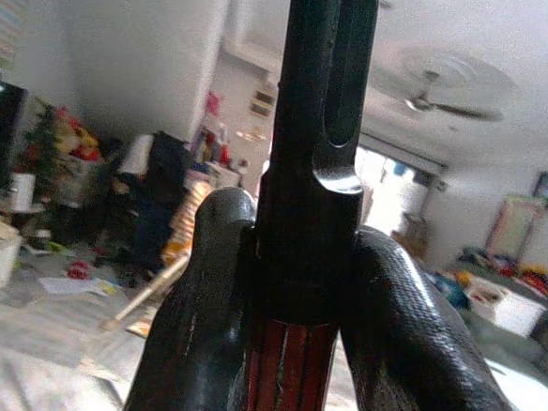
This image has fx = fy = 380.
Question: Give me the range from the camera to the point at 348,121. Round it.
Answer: 7 cm

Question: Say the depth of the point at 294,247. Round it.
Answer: 7 cm

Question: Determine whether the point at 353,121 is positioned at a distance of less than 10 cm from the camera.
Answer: yes

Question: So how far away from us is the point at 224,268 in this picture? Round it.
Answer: 7 cm

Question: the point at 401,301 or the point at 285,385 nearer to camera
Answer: the point at 401,301

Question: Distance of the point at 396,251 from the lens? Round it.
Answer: 8 cm

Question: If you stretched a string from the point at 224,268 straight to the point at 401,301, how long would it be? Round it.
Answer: 3 cm

